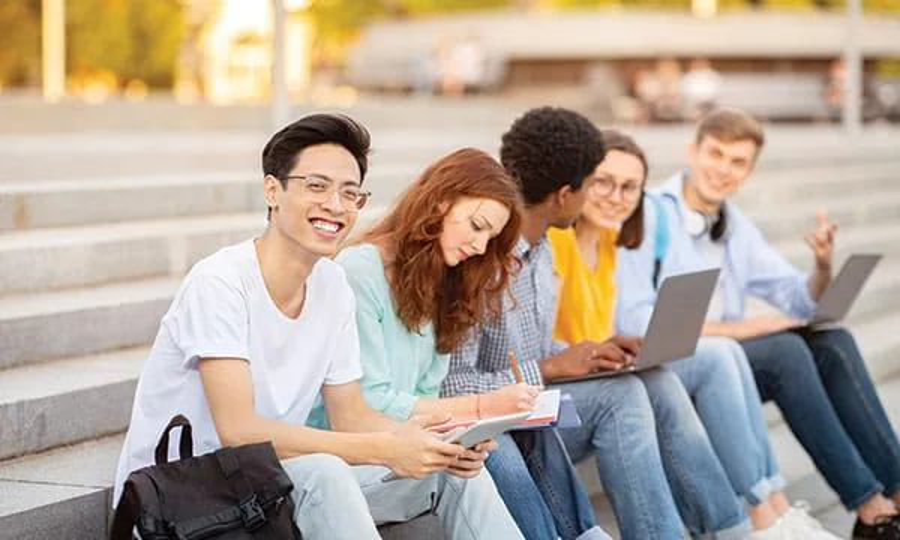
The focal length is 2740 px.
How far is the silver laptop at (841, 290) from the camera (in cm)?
957.9
